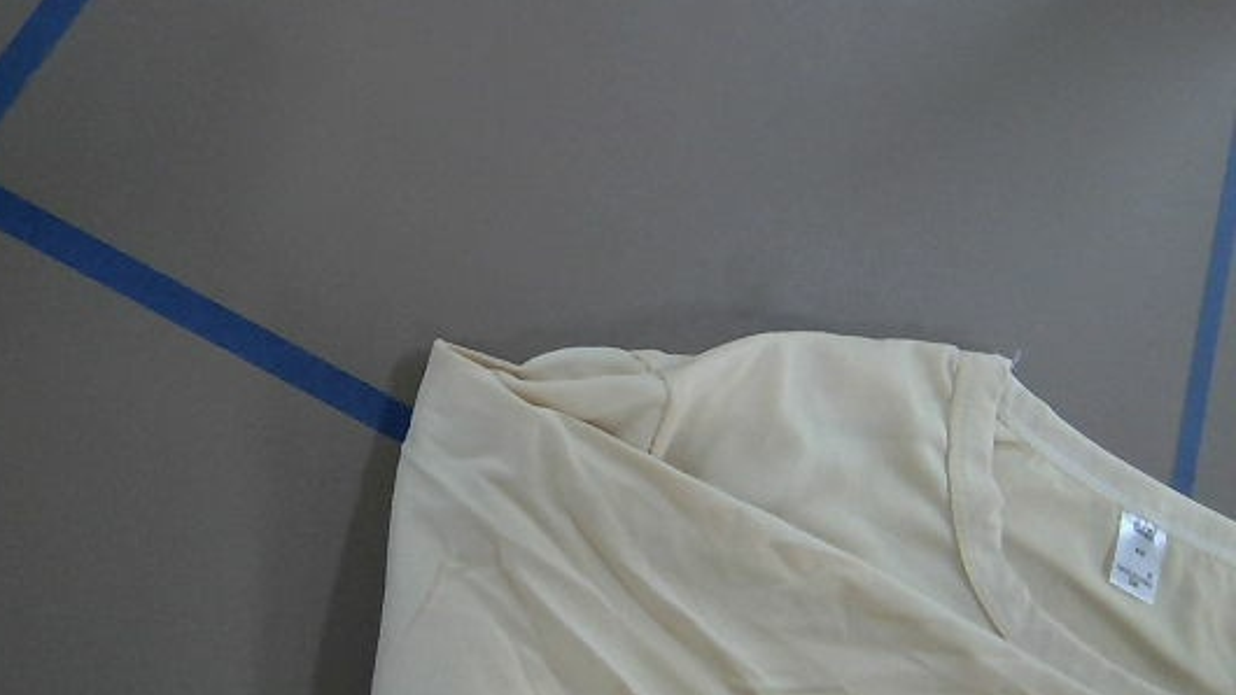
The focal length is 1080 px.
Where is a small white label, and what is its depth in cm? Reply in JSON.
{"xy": [1139, 537], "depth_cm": 36.1}
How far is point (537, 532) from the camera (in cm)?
29.5
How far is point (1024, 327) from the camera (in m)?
0.379
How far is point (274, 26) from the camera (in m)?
0.321
